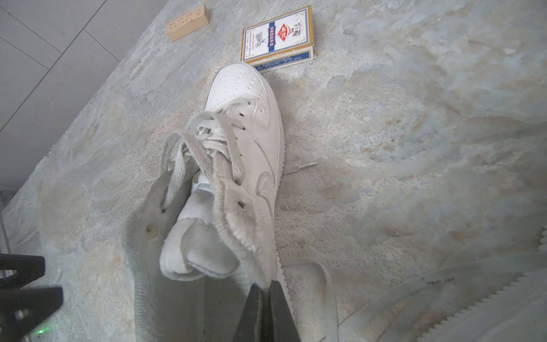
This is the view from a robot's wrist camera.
Seen from the camera, the point at 90,244 lies at a depth of 265 millimetres.
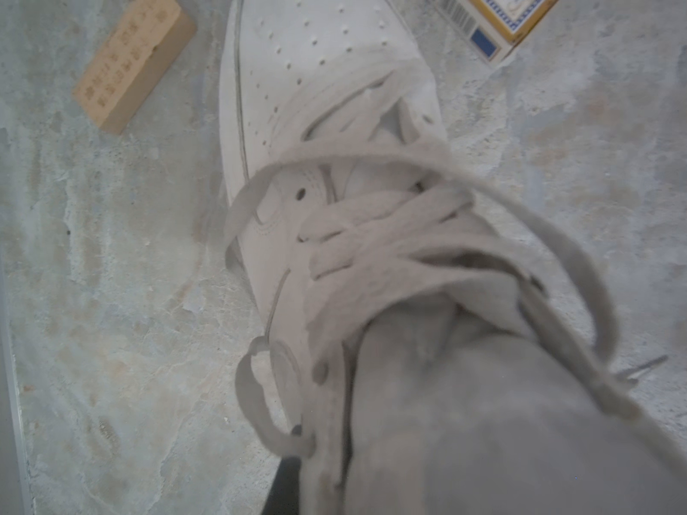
Seen from the camera, the point at 620,59 lies at a depth of 149 millimetres.
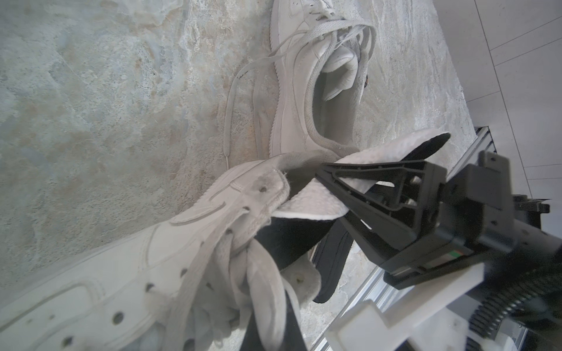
Seen from the camera, the point at 260,313 lies at a depth of 73 millimetres.
